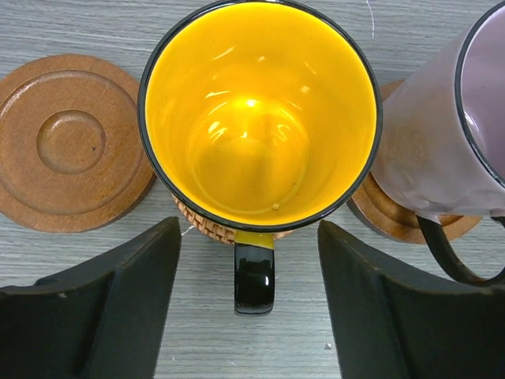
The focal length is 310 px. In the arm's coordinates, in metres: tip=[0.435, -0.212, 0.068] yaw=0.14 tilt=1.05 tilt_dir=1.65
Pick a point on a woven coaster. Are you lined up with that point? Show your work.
Woven coaster: pixel (226, 237)
Spot straight below the gripper: (248, 226)
Gap right in the picture ≈ -0.009 m
Gap up in the picture ≈ -0.005 m
Picture right, in the arm's axes = (cos(yaw), sin(yaw)) = (cos(0.14), sin(0.14)) = (0.990, 0.140)
Picture up, in the arm's axes = (-sin(yaw), cos(yaw)) = (-0.140, 0.990)
Move = gap right × picture right + gap up × picture up = -0.009 × (0.990, 0.140) + (-0.005) × (-0.140, 0.990) = (-0.008, -0.006) m
Target = tip + move = (0.435, -0.212) + (-0.008, -0.006) = (0.427, -0.218) m
Length of the move = √((-0.008)² + (-0.006)²) = 0.010 m
Lined up (within 0.02 m)? 0.010 < 0.02, so yes
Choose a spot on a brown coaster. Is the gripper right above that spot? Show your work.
Brown coaster: pixel (76, 170)
Spot straight below the gripper: (248, 226)
Gap right in the picture ≈ -0.101 m
Gap up in the picture ≈ 0.033 m
Picture right, in the arm's axes = (cos(yaw), sin(yaw)) = (cos(0.14), sin(0.14)) = (0.990, 0.140)
Picture up, in the arm's axes = (-sin(yaw), cos(yaw)) = (-0.140, 0.990)
Move = gap right × picture right + gap up × picture up = -0.101 × (0.990, 0.140) + 0.033 × (-0.140, 0.990) = (-0.105, 0.019) m
Target = tip + move = (0.435, -0.212) + (-0.105, 0.019) = (0.330, -0.193) m
Length of the move = √((-0.105)² + 0.019²) = 0.107 m
Lined up (within 0.02 m)? 0.107 ≥ 0.02, so no
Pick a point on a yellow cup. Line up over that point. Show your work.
Yellow cup: pixel (260, 61)
Spot straight below the gripper: (248, 226)
Gap right in the picture ≈ 0.003 m
Gap up in the picture ≈ 0.071 m
Picture right, in the arm's axes = (cos(yaw), sin(yaw)) = (cos(0.14), sin(0.14)) = (0.990, 0.140)
Picture up, in the arm's axes = (-sin(yaw), cos(yaw)) = (-0.140, 0.990)
Move = gap right × picture right + gap up × picture up = 0.003 × (0.990, 0.140) + 0.071 × (-0.140, 0.990) = (-0.007, 0.071) m
Target = tip + move = (0.435, -0.212) + (-0.007, 0.071) = (0.428, -0.141) m
Length of the move = √((-0.007)² + 0.071²) = 0.071 m
Already lined up (within 0.02 m)? 0.071 ≥ 0.02, so no
